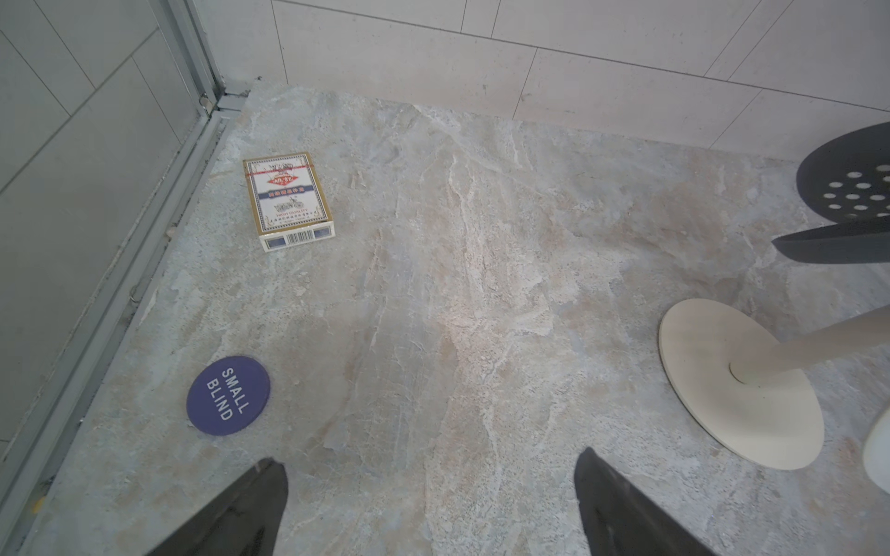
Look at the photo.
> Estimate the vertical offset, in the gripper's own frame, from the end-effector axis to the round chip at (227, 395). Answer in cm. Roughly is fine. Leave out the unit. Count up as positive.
-6
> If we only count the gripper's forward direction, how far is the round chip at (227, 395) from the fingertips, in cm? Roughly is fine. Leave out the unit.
9
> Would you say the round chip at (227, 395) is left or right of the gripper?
left
